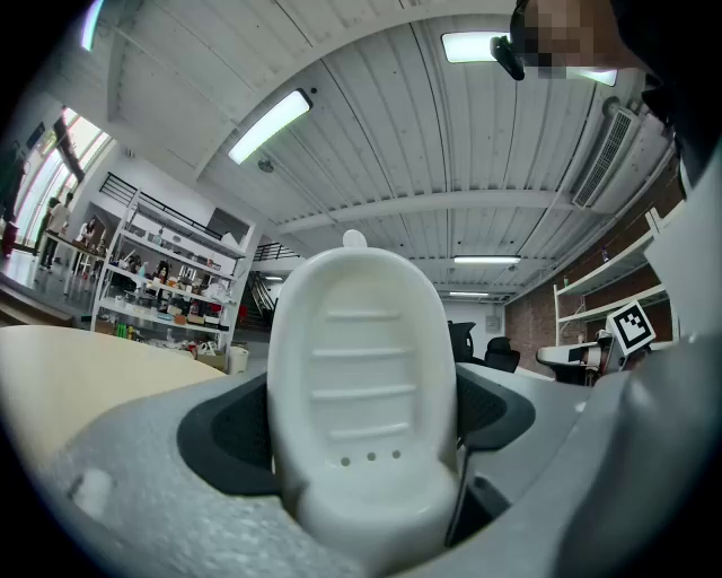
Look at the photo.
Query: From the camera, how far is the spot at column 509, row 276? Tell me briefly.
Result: The spot at column 509, row 276 has a depth from the camera of 3.74 m.
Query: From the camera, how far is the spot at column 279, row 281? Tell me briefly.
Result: The spot at column 279, row 281 has a depth from the camera of 6.41 m.
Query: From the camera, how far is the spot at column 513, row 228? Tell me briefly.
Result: The spot at column 513, row 228 has a depth from the camera of 2.12 m.
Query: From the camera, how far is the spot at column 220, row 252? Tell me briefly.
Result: The spot at column 220, row 252 has a depth from the camera of 2.46 m.
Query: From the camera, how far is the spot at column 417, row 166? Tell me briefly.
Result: The spot at column 417, row 166 has a depth from the camera of 1.63 m.
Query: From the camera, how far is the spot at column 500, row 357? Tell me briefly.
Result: The spot at column 500, row 357 has a depth from the camera of 1.28 m.
